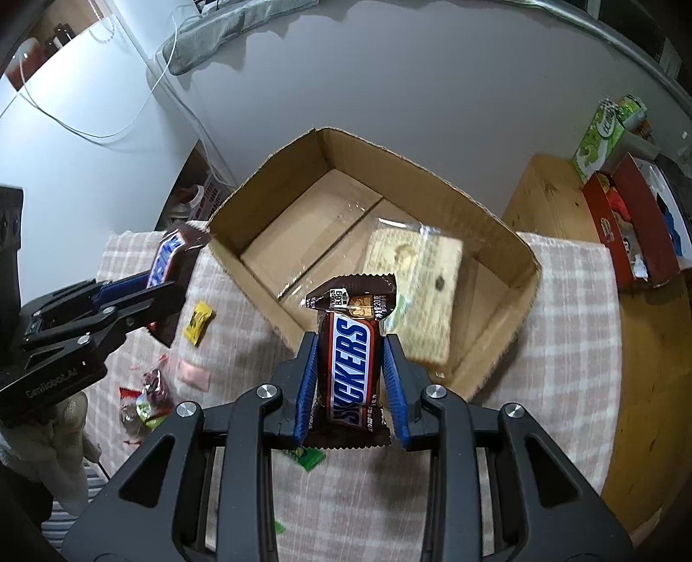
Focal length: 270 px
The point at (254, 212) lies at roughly 264mm from the camera.
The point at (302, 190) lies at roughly 292mm from the camera.
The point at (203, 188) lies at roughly 707mm from the camera.
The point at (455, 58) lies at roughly 377mm from the camera.
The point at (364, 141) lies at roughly 233mm from the camera.
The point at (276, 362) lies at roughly 234mm from the camera.
